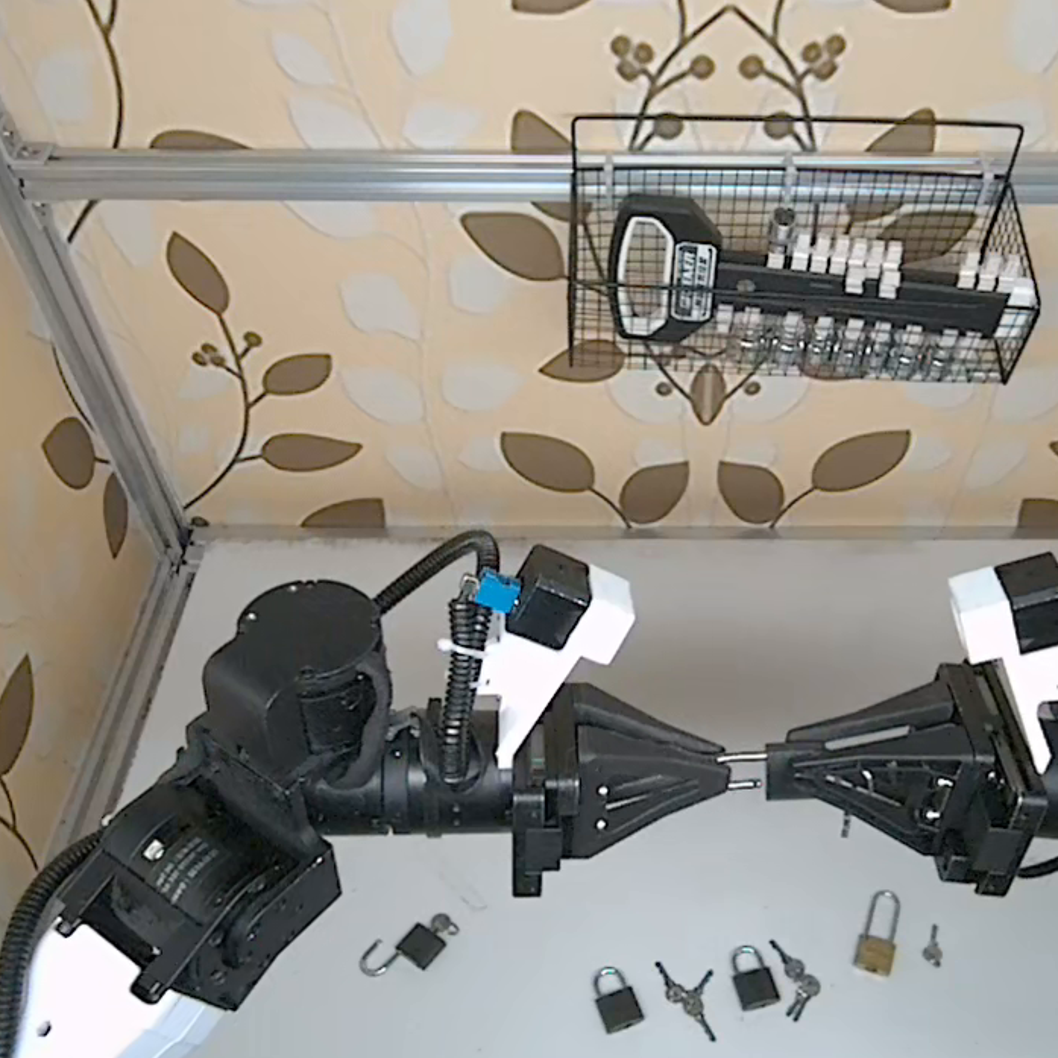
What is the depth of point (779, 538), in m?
1.261
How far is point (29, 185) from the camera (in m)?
0.944
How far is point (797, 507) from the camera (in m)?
1.245
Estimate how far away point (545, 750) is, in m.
0.482
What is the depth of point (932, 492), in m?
1.234
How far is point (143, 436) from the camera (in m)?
1.173
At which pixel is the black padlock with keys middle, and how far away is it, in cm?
(752, 985), 90.7 cm
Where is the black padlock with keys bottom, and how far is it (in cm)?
(620, 1008), 89.3 cm
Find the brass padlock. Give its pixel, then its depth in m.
(872, 954), 0.919 m
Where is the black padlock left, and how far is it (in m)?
(419, 946), 0.934 m
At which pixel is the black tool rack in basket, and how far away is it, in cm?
(674, 272), 86.1 cm
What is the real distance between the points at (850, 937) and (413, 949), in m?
0.364
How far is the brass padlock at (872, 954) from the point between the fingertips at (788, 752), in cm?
46.2
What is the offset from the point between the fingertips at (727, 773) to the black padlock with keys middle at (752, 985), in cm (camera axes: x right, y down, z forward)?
5.1, 21.5, 38.0
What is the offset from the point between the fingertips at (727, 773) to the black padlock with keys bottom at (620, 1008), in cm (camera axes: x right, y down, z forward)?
-5.6, 22.9, 36.7
